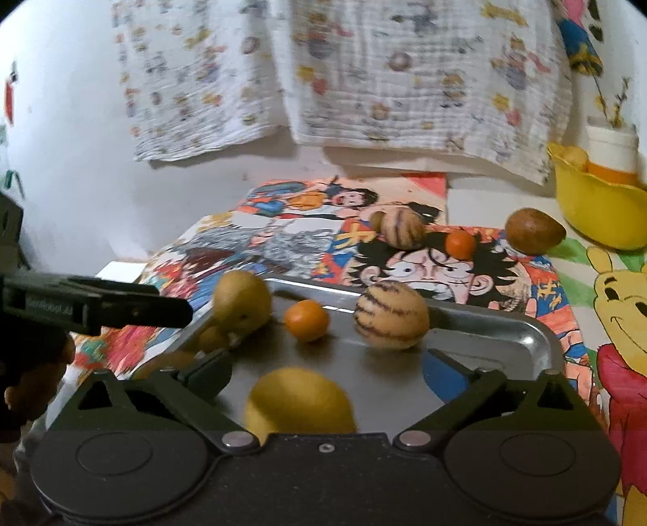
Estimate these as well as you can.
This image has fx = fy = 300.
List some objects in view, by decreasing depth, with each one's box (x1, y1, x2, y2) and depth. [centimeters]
- white patterned cloth: [112, 0, 285, 161]; 49.4 cm
- brown avocado-shaped fruit: [369, 211, 386, 233]; 37.5 cm
- white patterned cloth: [272, 0, 571, 183]; 32.8 cm
- striped pepino melon: [379, 207, 426, 250]; 31.8 cm
- small orange tangerine: [445, 229, 476, 261]; 29.4 cm
- brown avocado-shaped fruit: [505, 208, 567, 255]; 26.9 cm
- brown avocado-shaped fruit: [196, 325, 229, 354]; 23.5 cm
- small orange tangerine: [283, 299, 330, 343]; 23.1 cm
- striped pepino melon: [353, 280, 429, 350]; 19.6 cm
- gray metal tray: [217, 274, 563, 439]; 19.3 cm

